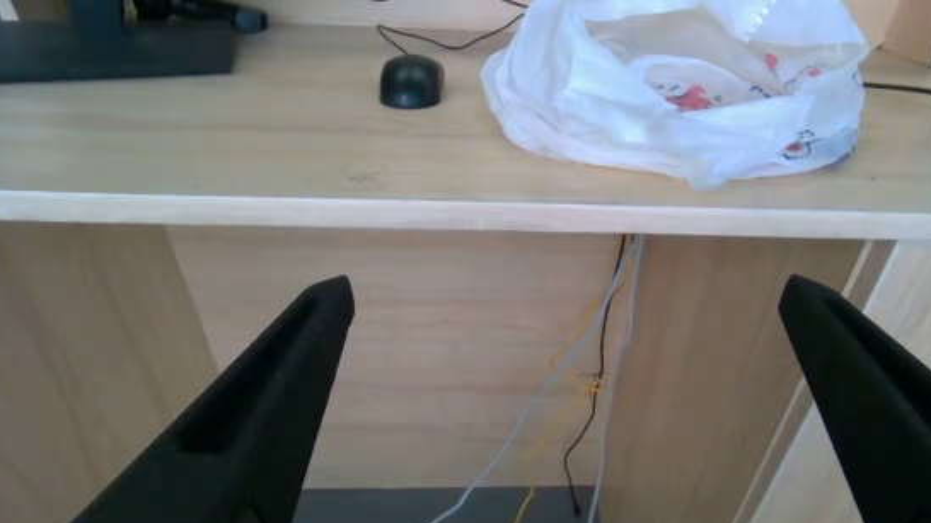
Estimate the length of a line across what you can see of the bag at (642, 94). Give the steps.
True size ≈ 27.4 cm
Edges: (486, 94), (863, 94)
Apparent size = 863 − 486 = 377 px
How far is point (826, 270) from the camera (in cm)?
40.4
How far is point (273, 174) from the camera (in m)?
0.334
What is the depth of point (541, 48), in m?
0.344
